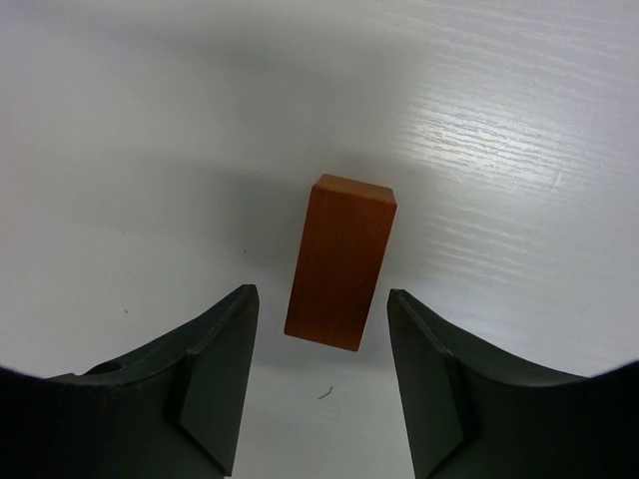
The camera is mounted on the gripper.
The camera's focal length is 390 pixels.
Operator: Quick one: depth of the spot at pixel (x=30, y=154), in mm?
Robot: 170 millimeters
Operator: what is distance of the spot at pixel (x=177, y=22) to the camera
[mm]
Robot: 148 millimeters
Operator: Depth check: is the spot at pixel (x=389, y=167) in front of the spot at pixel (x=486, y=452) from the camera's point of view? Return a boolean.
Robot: false
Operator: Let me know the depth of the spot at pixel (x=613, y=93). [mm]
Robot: 139 millimeters
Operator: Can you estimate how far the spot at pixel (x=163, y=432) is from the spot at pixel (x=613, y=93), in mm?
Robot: 172 millimeters
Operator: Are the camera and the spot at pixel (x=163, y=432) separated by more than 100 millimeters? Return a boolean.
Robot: false
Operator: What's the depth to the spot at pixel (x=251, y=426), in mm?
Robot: 200 millimeters
